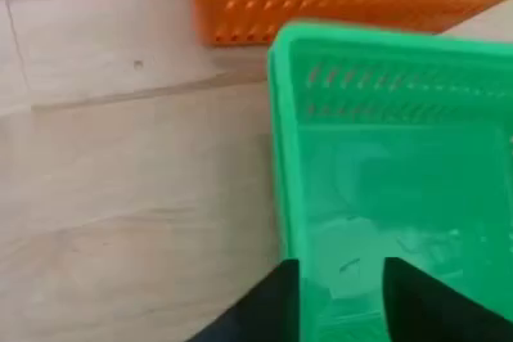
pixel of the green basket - <451, 189>
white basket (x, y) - white basket not found
